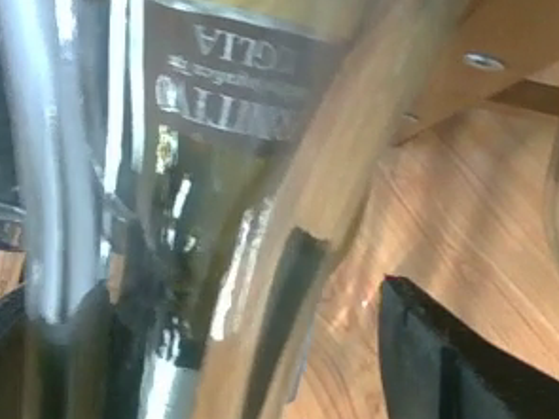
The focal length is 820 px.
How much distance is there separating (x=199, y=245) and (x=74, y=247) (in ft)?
0.054

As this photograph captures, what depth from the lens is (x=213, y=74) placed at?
3.68 inches

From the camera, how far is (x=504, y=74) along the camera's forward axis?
15.3 cm

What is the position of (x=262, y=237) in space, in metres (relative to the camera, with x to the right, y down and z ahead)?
(-0.002, 0.003, 0.101)

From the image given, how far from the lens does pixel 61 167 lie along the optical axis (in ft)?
0.329

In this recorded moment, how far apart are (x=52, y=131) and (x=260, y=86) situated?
27mm

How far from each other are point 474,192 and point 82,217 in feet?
0.835

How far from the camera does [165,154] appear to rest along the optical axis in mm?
97

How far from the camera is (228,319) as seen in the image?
104mm

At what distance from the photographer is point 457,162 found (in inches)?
13.47

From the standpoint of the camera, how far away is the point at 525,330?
1.010 feet

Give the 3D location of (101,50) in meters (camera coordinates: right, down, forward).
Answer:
(-0.021, -0.019, 0.094)

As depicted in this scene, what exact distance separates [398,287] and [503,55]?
1.70 inches

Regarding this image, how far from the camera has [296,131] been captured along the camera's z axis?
96mm

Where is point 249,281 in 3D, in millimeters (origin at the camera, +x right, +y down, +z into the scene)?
(-4, 9, 103)

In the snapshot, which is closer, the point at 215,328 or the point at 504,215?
the point at 215,328

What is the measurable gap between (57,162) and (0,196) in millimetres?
215

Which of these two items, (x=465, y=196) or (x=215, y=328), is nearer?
(x=215, y=328)

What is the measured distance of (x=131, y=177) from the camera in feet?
0.323

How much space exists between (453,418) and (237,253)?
32 mm
